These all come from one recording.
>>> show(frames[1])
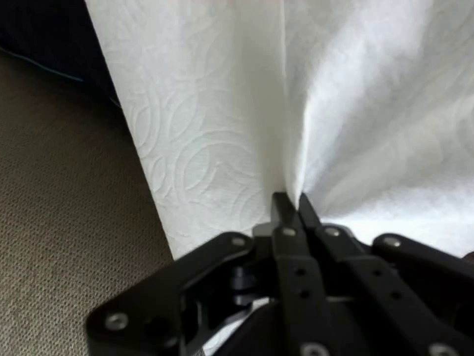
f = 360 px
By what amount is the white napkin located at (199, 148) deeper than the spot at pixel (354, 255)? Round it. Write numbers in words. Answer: Eight centimetres.
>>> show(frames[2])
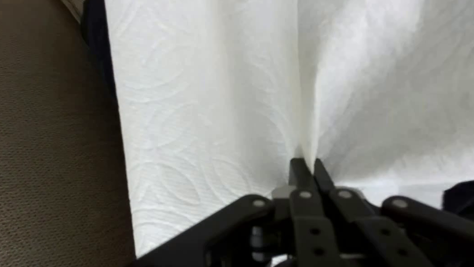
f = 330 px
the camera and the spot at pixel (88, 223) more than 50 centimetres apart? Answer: No.
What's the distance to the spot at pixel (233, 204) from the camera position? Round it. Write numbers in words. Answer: Twelve centimetres.
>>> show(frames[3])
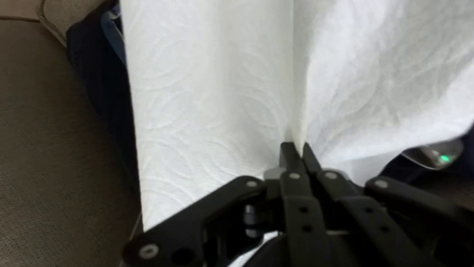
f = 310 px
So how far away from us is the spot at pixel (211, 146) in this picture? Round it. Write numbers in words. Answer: Nineteen centimetres.
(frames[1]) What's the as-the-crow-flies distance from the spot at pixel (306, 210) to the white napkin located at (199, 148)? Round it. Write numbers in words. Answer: Seven centimetres.
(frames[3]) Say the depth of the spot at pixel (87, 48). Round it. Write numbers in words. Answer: Thirty-seven centimetres.
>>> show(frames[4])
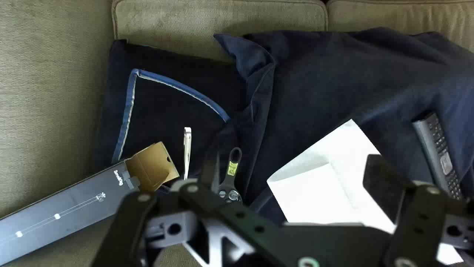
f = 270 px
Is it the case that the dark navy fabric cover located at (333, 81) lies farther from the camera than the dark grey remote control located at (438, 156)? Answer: Yes.
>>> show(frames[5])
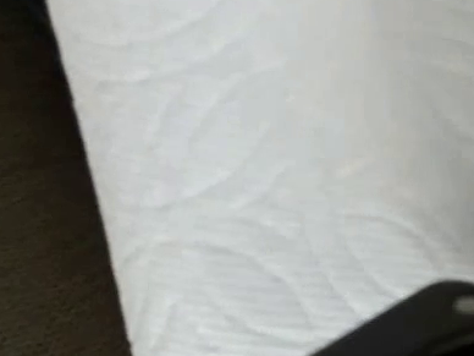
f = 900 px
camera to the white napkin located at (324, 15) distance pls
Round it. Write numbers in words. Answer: Nineteen centimetres.
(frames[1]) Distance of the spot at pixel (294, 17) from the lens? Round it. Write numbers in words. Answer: Sixteen centimetres.
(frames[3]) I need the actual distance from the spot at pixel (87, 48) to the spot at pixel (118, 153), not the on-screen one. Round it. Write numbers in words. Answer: Thirteen centimetres.
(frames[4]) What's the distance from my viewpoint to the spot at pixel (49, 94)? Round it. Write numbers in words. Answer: Sixty-one centimetres.
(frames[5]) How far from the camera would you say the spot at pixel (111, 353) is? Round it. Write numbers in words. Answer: Thirty-four centimetres.
